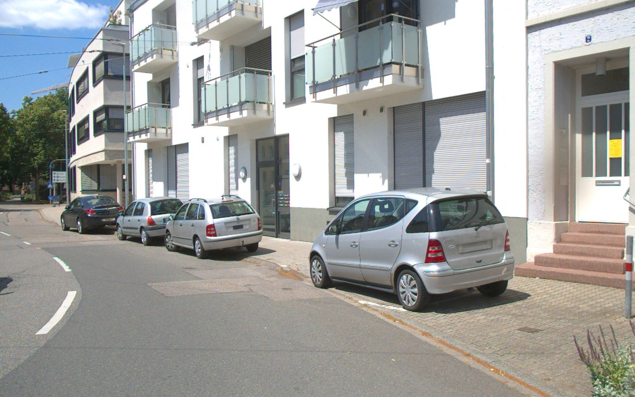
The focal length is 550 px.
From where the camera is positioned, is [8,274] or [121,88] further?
[121,88]

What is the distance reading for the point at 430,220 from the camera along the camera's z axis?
7.25 metres

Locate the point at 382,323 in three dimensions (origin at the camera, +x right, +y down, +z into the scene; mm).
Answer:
(804, 1470, 6853)

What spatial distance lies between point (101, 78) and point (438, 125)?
87.5 feet

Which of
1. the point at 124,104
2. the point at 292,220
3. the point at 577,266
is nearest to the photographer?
the point at 577,266

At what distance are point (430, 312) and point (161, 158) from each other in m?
20.3

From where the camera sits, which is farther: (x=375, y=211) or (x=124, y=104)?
(x=124, y=104)

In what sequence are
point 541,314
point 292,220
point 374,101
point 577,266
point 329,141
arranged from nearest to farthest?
point 541,314 < point 577,266 < point 374,101 < point 329,141 < point 292,220

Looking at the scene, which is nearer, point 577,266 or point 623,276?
point 623,276

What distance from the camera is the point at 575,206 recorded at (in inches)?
398

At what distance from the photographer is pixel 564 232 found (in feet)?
31.5

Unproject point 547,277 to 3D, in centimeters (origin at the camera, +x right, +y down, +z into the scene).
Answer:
(383, 125, 917)

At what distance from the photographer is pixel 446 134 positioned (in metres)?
12.0

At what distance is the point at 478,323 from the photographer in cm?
664

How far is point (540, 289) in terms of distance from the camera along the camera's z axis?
8.34 meters

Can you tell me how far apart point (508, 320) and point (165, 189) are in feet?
68.2

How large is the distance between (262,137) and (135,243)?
5423 millimetres

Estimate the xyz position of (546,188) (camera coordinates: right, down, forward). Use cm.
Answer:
(416, -17, 999)

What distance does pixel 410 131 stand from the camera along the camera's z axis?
42.2 ft

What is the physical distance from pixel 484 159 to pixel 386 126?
2806mm

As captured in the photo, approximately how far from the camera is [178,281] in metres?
10.2

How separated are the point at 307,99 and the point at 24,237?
13.0 meters

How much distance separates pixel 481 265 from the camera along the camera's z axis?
24.2 feet
